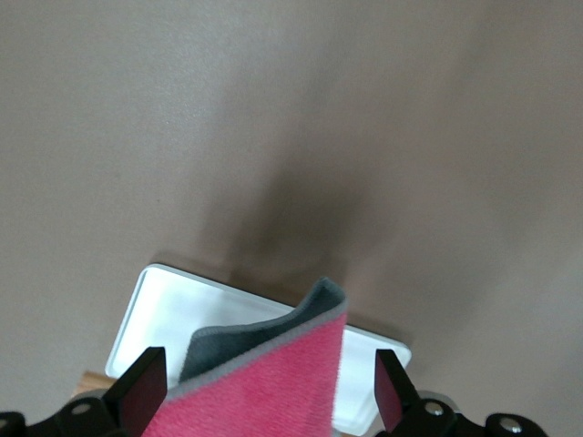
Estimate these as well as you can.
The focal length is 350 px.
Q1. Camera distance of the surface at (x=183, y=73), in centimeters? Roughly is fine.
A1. 23cm

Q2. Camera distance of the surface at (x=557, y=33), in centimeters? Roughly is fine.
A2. 26cm

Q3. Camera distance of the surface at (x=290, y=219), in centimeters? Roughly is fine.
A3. 27cm

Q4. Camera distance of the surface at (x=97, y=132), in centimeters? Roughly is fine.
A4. 24cm

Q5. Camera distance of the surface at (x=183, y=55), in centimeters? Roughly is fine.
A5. 23cm

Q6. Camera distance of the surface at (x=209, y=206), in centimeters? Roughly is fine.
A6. 26cm

